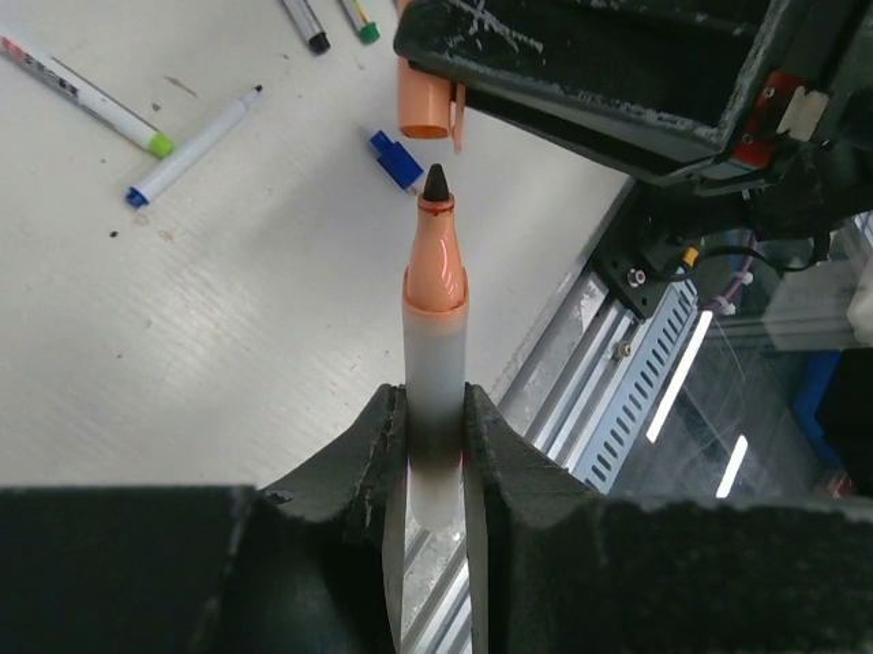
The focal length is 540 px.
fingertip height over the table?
5.5 in
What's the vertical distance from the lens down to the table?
10.6 in
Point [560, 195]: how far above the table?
0.0 in
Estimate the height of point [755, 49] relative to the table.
8.4 in
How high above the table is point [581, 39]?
7.3 in
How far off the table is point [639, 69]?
7.7 in
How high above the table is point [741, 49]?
8.3 in
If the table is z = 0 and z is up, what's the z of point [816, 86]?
8.6 in
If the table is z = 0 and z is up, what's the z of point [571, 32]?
7.3 in
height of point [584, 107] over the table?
7.3 in
